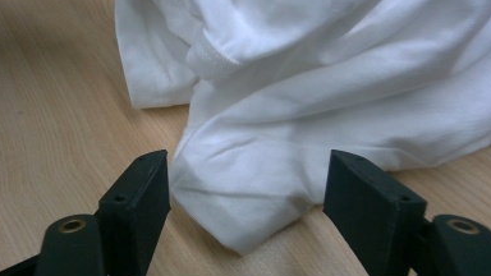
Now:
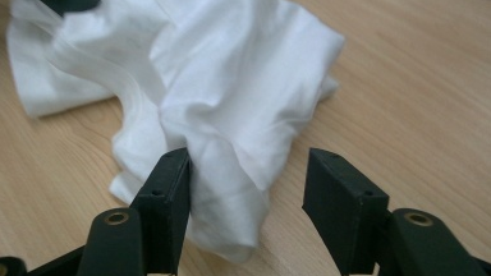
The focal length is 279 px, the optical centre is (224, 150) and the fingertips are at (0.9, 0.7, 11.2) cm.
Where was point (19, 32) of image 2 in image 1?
[131, 10]
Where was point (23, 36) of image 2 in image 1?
[134, 15]
